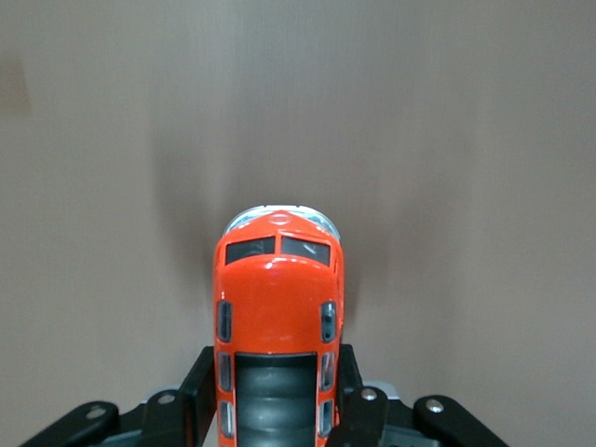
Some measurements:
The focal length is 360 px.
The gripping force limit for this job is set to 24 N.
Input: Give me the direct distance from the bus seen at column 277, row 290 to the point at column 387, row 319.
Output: 7.6 cm
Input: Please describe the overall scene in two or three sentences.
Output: An orange toy vehicle with dark windows and a dark panel on its roof is seen at the bottom of the view, between two black gripper jaws. The background is a plain greyish-beige surface with soft shadows. A faint tan patch is visible near the left edge.
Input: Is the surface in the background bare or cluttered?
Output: The background surface is largely bare.
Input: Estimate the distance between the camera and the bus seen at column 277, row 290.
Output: 11.3 cm
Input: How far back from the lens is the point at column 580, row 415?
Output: 17.9 cm
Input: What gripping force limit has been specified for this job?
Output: The specified gripping force limit is 24 N.
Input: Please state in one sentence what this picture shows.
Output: The picture shows an orange toy vehicle positioned between the black jaws of a gripper, above a plain greyish surface.
